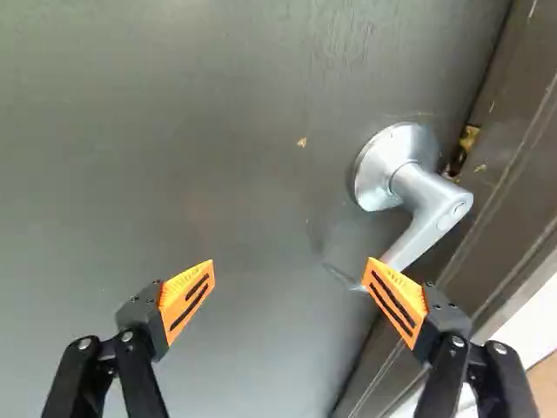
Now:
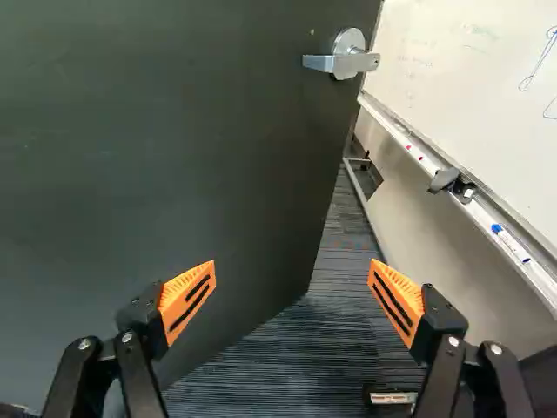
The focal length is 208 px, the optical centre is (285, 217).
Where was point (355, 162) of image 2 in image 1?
hidden
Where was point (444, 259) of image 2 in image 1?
hidden
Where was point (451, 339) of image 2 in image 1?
on the gripper
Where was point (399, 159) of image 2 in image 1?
hidden
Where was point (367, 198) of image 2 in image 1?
hidden
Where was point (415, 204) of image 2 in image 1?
hidden
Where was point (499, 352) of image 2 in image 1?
on the gripper
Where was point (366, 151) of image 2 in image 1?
hidden
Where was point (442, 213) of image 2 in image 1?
hidden
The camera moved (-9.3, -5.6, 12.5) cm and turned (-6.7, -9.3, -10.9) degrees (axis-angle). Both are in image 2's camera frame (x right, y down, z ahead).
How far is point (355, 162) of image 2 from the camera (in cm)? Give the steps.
Same point in image 1: hidden, so can't triangulate
Estimated depth ≈ 209.4 cm
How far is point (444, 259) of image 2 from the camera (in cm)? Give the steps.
Same point in image 1: hidden, so can't triangulate
Estimated depth ≈ 89.8 cm
